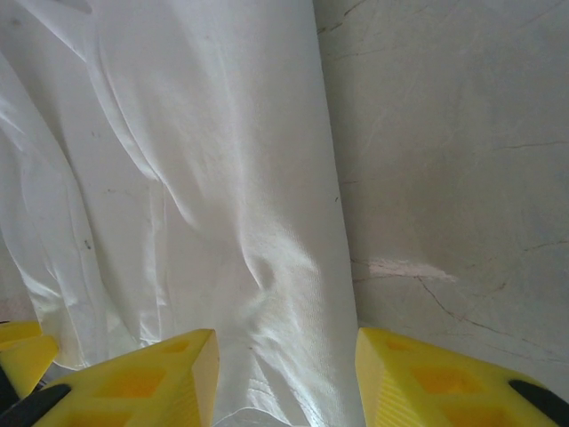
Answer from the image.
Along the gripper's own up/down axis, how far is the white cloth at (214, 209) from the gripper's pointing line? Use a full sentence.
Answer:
Aligning the fingers with the white cloth at (214, 209), as seen in the wrist camera, takes a vertical move of 0.8 centimetres up.
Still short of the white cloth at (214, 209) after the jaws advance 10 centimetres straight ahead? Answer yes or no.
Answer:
No
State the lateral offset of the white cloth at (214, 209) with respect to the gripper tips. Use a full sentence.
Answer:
Lining my fingers up with the white cloth at (214, 209) takes a sideways move of 3.0 centimetres to the left.
